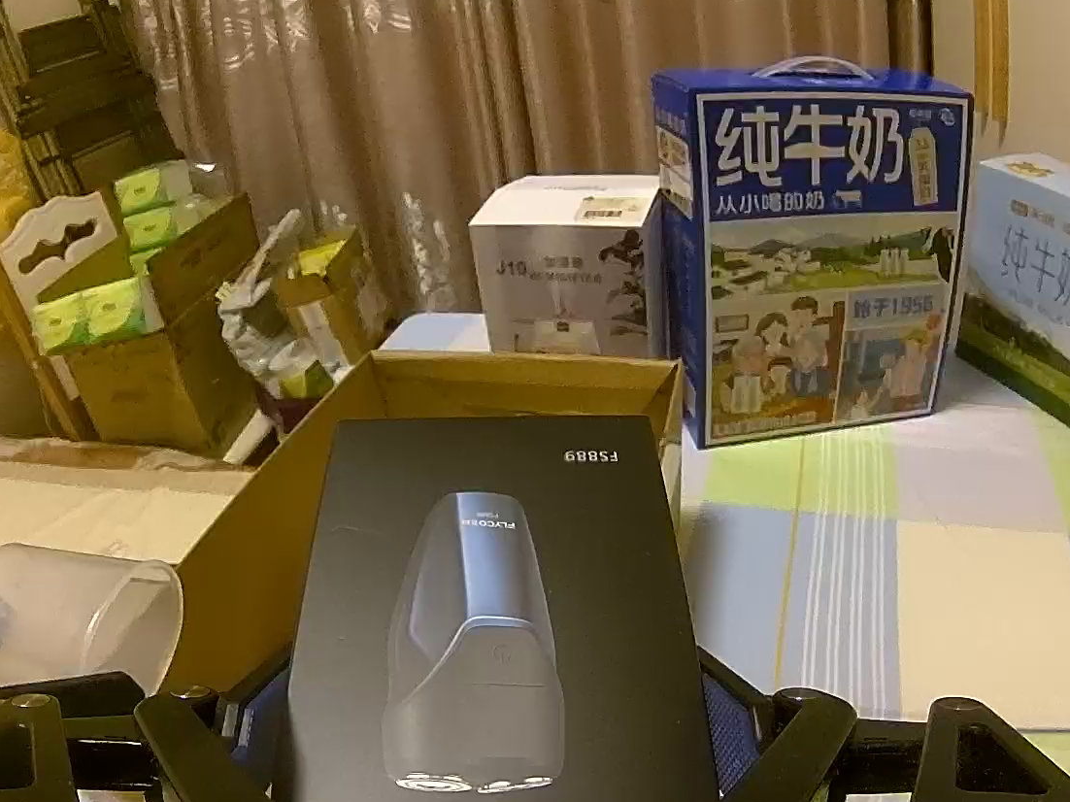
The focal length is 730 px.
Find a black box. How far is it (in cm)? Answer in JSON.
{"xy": [497, 672], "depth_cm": 11.5}
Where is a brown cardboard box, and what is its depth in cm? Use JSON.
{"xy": [244, 576], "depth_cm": 37.9}
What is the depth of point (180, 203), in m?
1.299
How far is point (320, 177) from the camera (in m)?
1.645
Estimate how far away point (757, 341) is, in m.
0.500
